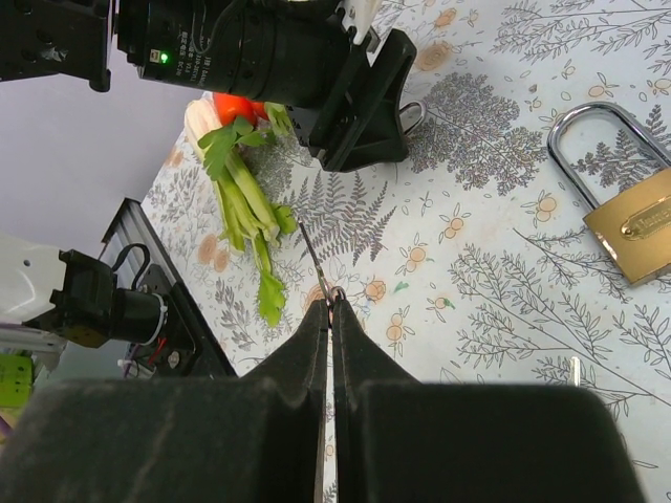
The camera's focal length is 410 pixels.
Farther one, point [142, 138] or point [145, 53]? point [142, 138]
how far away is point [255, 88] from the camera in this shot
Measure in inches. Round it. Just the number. 10
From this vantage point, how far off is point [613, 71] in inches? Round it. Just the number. 10
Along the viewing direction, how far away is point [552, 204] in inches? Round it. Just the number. 10
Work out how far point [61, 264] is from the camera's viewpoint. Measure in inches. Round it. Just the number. 16
